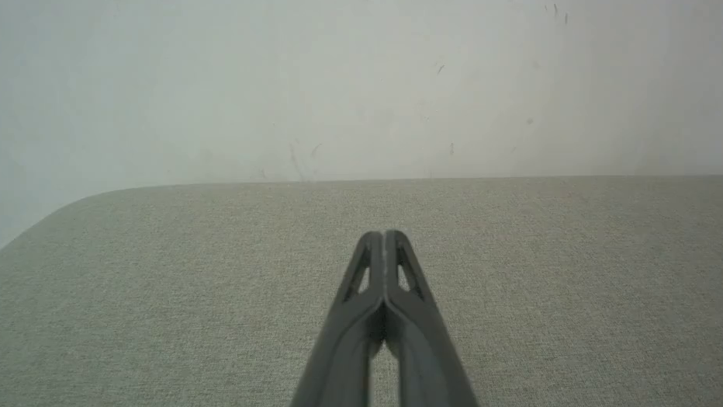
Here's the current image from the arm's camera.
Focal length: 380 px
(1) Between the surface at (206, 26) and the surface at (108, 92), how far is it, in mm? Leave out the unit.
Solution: 181
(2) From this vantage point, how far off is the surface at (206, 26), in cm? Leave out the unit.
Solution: 51.8
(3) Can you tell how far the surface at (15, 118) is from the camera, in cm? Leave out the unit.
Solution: 59.3
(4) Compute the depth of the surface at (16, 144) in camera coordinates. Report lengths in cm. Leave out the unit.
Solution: 61.6
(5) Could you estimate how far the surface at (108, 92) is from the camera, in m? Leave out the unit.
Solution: 0.569
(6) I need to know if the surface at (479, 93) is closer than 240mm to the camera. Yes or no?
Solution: no
